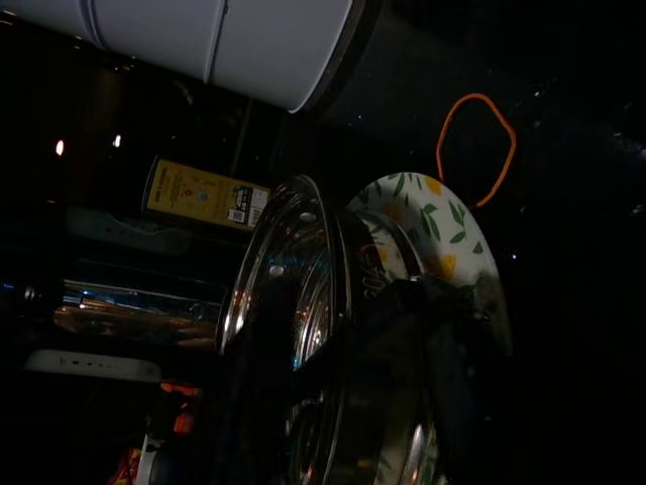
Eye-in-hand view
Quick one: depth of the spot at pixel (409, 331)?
Roughly 9.3cm from the viewpoint.

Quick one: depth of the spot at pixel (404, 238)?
Roughly 15.8cm from the viewpoint.

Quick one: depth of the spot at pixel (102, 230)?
Roughly 38.3cm from the viewpoint.

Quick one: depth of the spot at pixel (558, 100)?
Roughly 12.6cm from the viewpoint.

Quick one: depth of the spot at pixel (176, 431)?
Roughly 50.9cm from the viewpoint.

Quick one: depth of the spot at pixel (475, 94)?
Roughly 16.6cm from the viewpoint.

